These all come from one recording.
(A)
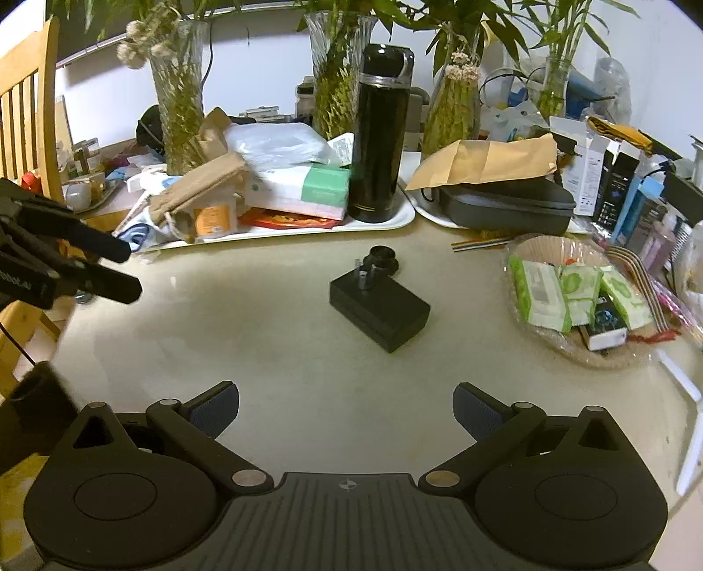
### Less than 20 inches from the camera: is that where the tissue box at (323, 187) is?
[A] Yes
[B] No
[A]

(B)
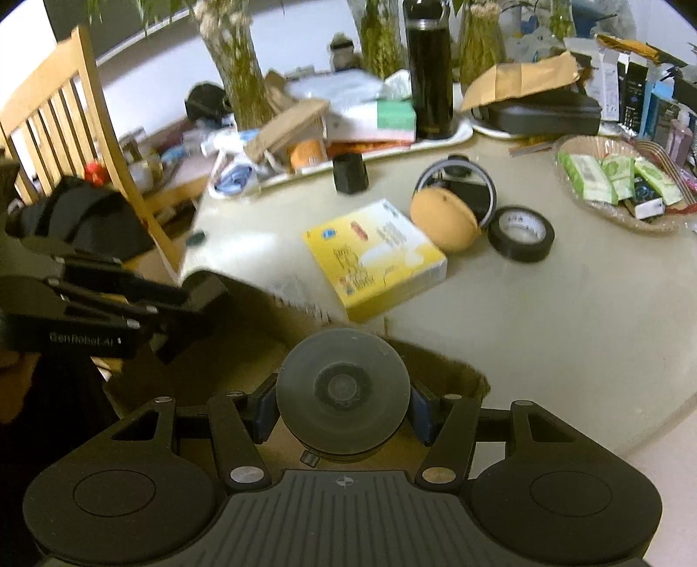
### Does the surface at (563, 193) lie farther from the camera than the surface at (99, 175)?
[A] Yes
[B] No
[B]

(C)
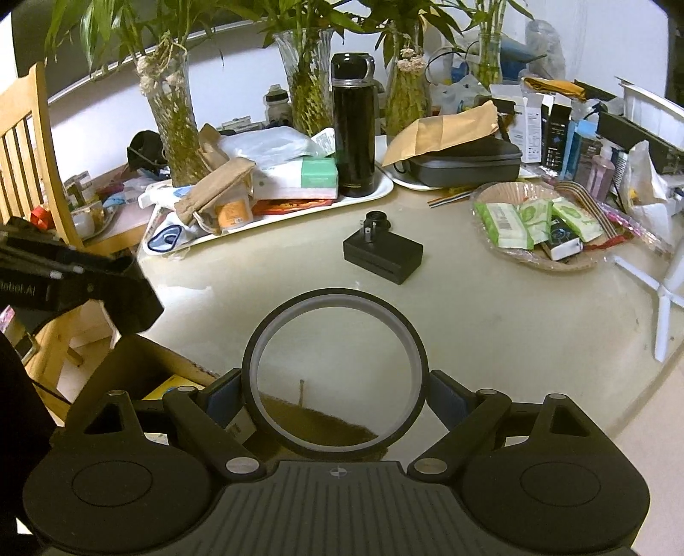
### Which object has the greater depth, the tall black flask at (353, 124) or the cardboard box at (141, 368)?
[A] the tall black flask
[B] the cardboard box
[A]

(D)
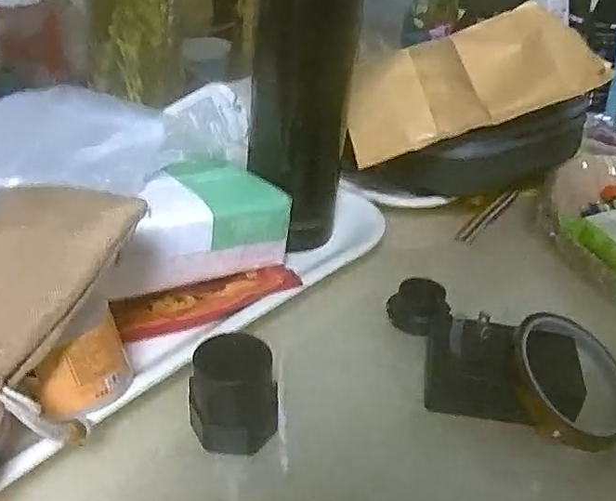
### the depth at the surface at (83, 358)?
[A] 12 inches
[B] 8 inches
[A]

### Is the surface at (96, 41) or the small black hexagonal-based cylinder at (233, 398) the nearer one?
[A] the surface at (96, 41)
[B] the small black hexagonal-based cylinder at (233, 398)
[B]

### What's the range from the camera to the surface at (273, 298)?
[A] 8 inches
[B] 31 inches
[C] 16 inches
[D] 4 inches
[C]

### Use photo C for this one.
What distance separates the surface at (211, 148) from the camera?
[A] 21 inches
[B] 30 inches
[A]

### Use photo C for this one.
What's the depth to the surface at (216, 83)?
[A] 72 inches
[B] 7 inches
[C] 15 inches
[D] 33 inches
[D]

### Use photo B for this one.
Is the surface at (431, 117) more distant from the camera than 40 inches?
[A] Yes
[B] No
[B]

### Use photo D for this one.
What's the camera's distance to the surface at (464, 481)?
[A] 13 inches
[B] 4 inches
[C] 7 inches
[A]

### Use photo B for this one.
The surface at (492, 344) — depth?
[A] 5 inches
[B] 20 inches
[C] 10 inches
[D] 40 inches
[C]

